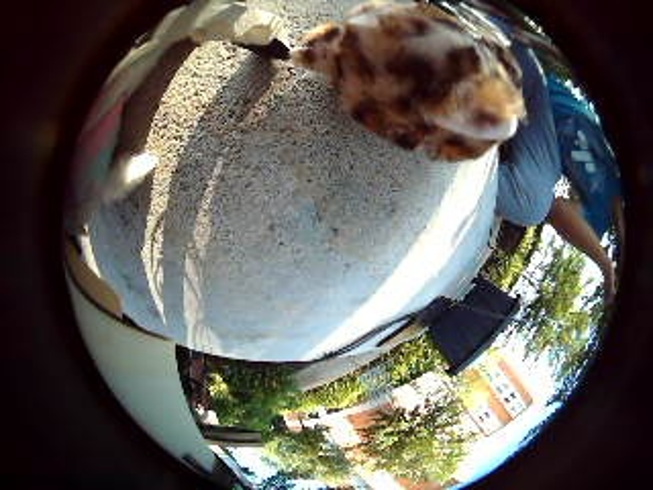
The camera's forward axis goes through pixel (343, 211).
range to the surface at (303, 346) (m) = 0.21
the surface at (323, 264) z distance from camera (m) = 0.13
the surface at (286, 276) camera distance (m) = 0.12
farther from camera (the surface at (264, 237) vs the surface at (445, 217)) = surface at (445, 217)
the surface at (384, 227) distance to camera (m) = 0.13
3D dist the surface at (384, 227) to the surface at (264, 237) (m) = 0.10
